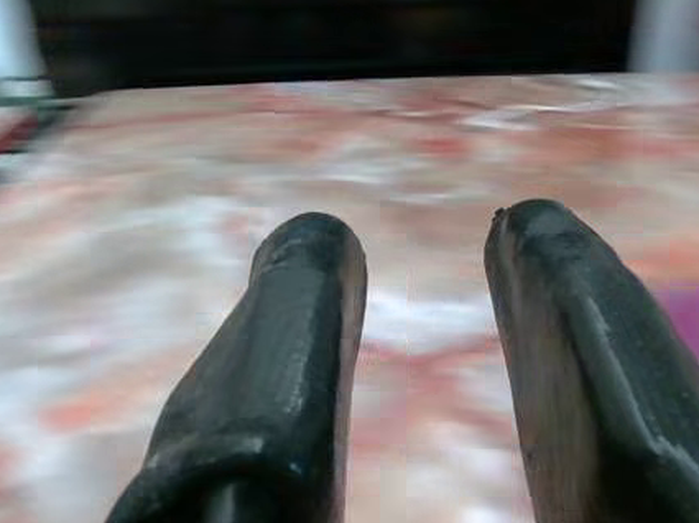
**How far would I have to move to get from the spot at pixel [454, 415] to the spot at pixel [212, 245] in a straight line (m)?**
0.220m

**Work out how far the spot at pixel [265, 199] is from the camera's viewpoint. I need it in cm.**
49.9cm

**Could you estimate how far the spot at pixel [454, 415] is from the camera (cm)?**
27.6cm

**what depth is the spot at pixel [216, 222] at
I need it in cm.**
46.7cm

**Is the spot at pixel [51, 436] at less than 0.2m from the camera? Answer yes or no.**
No

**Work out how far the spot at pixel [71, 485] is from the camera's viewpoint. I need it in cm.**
25.6cm

